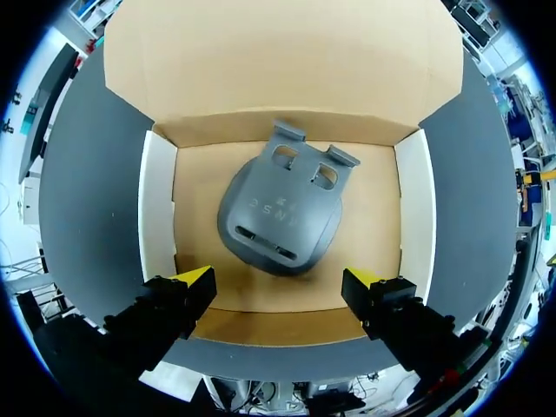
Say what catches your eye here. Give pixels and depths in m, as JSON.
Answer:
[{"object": "box walls", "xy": [157, 209], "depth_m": 0.113}, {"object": "stand", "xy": [278, 213], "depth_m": 0.107}]

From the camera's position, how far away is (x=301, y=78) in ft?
0.273

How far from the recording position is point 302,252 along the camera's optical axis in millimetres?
108

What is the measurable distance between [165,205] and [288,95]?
11.6cm

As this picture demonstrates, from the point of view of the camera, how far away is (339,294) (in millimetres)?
125

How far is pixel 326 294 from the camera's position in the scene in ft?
0.409

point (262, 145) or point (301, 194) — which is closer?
point (301, 194)

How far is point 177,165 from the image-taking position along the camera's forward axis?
130 mm

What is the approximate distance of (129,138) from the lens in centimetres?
13.5

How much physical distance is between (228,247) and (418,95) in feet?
0.556

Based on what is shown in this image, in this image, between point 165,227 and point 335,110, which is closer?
point 335,110

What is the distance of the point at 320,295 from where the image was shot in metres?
0.125

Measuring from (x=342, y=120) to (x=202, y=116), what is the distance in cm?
9.0

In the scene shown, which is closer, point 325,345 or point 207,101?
point 207,101

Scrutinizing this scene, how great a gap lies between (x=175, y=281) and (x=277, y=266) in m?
0.066

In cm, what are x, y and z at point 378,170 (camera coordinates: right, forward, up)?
(7.8, 12.9, 2.6)

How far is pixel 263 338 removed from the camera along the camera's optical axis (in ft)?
0.314

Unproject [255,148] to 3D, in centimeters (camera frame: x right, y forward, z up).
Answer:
(-1.7, 13.0, 4.0)
